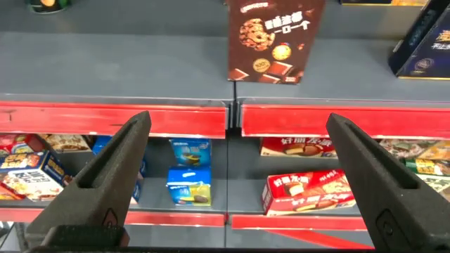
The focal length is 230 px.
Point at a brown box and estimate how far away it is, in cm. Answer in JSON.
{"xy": [274, 24], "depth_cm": 24.5}
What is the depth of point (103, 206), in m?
0.073
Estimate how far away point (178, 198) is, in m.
0.541
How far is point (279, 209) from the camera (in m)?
0.536
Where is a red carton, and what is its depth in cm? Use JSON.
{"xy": [297, 192], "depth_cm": 50.3}
